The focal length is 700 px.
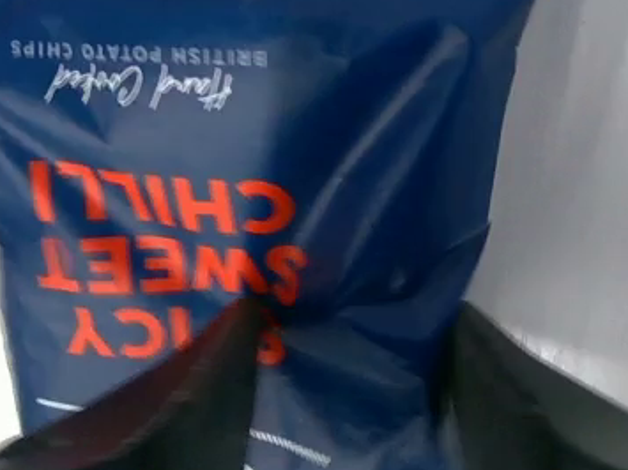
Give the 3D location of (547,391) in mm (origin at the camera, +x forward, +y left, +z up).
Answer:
(89, -31, -21)

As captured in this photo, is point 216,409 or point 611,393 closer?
point 216,409

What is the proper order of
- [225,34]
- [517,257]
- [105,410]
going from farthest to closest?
[517,257] > [225,34] > [105,410]

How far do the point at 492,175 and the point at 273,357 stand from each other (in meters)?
0.055

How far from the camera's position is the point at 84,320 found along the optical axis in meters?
0.150

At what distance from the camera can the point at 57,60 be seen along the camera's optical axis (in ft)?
0.420

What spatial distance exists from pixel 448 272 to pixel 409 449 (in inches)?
1.46

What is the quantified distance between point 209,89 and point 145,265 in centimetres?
4.0

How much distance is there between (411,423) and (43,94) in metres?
0.094

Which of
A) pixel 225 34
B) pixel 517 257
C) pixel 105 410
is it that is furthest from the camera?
pixel 517 257

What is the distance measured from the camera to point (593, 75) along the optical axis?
12.5 centimetres

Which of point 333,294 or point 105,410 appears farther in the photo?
point 333,294

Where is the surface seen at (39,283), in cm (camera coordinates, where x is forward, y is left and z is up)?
(15.1, 5.8, -1.0)

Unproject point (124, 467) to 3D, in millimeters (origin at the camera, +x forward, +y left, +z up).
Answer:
(65, 17, -21)

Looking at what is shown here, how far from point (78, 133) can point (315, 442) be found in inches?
2.99

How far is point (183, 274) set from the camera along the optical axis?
0.137m

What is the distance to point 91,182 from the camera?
135 mm

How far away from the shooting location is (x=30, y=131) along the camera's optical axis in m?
0.136

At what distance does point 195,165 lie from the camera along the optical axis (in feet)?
0.412

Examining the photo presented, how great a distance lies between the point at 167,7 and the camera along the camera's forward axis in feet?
0.389

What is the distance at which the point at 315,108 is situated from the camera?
11.6 cm

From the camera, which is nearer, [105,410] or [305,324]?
[105,410]

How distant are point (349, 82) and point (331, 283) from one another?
0.121ft
